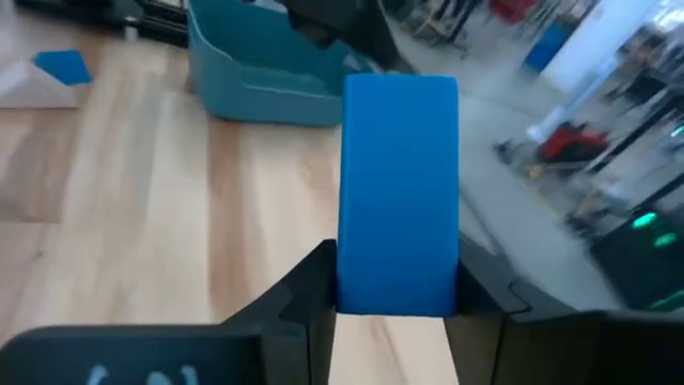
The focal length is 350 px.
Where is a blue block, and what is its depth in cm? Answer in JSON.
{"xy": [398, 236], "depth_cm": 8.4}
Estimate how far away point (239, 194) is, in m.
0.306
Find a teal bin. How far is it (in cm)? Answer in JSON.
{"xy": [269, 79], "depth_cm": 47.4}
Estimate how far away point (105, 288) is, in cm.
20.7
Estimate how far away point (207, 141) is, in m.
0.337
